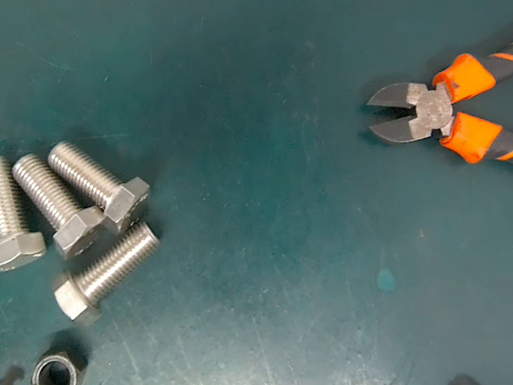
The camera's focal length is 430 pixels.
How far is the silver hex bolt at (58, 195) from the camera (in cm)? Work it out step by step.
True size: about 5.1 cm
Endpoints: (34, 155), (88, 245)
Size in the image = sqrt((88 - 34)^2 + (245 - 155)^2) = 105 px
Depth = focal length * true size / size in the image = 430 * 5.1 / 105 = 20.9 cm
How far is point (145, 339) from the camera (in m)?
0.218
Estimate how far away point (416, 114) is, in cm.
21.7
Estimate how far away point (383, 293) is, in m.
0.221
